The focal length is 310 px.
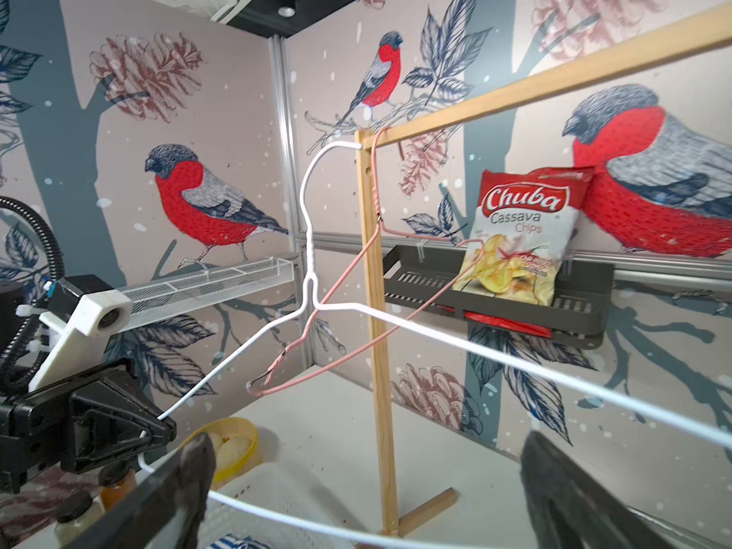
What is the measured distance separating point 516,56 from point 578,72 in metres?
0.49

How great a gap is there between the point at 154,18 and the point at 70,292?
0.71 meters

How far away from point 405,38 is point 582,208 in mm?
486

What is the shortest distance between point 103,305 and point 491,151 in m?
0.64

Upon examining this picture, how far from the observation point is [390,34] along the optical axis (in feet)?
2.22

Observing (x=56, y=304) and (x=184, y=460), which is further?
(x=56, y=304)

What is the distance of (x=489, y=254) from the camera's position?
1.792ft

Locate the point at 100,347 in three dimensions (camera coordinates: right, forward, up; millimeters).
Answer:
(-242, 279, -62)

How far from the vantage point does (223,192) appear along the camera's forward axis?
0.82m

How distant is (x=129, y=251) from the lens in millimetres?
684

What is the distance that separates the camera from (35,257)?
0.58 m

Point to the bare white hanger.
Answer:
(310, 261)

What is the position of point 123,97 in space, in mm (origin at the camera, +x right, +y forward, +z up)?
(-510, 642, 348)

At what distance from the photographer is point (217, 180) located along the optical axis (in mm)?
808

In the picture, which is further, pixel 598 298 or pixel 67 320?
pixel 598 298

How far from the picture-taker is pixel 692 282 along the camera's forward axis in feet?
1.39

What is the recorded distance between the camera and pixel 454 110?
0.24 m

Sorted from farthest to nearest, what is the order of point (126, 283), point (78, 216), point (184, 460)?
1. point (126, 283)
2. point (78, 216)
3. point (184, 460)
